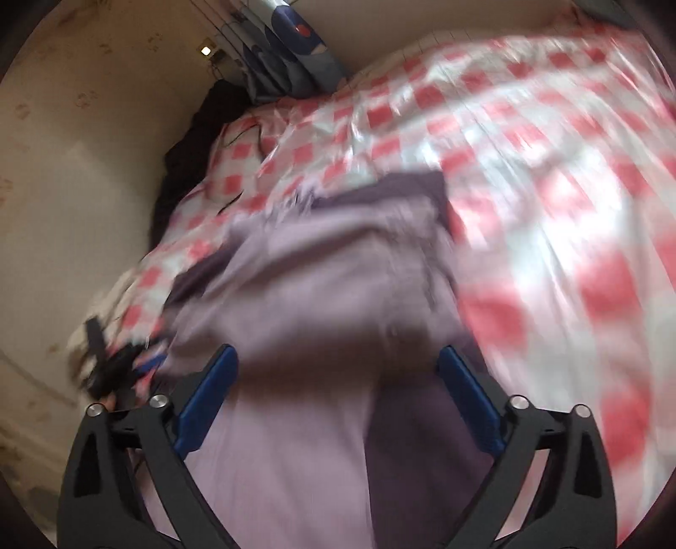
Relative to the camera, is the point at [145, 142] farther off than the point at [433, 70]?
yes
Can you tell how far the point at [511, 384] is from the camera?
approximately 16.7 cm
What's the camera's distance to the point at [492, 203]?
approximately 25.6 cm
